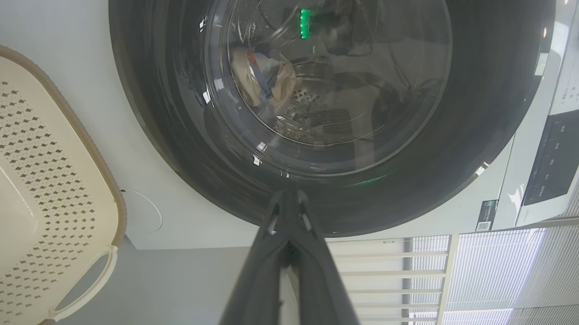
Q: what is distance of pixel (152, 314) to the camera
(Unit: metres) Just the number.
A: 0.580
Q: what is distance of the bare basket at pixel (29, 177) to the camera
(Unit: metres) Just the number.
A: 0.363
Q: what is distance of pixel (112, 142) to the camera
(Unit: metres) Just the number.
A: 0.393
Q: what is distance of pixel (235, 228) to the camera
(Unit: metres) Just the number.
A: 0.456
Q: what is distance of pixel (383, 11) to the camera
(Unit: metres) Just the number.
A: 0.279
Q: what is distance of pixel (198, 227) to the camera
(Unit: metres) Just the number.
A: 0.469
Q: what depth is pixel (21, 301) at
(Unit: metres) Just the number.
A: 0.299
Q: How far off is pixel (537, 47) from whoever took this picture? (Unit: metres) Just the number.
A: 0.240
